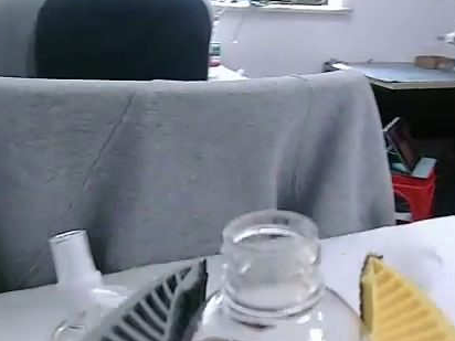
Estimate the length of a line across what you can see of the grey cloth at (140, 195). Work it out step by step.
Real size ~ 18.9 cm
Edge pixels: (122, 82), (151, 263)
Size in the image = sqrt((151 - 122)**2 + (263 - 82)**2) = 183 px
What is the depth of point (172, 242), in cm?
52.3
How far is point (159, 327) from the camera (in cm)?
9.4
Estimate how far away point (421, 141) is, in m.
2.01
